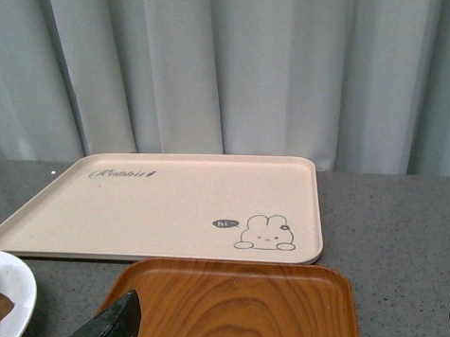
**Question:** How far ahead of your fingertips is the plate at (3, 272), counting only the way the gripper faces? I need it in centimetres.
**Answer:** 20.2 centimetres

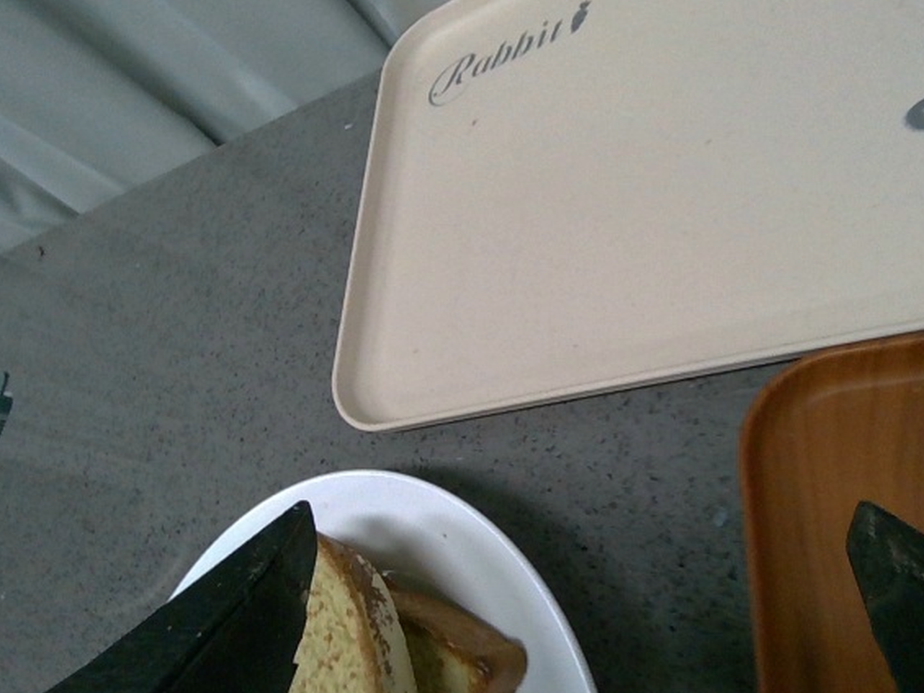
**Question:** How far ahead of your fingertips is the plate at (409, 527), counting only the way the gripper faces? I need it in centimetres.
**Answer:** 10.1 centimetres

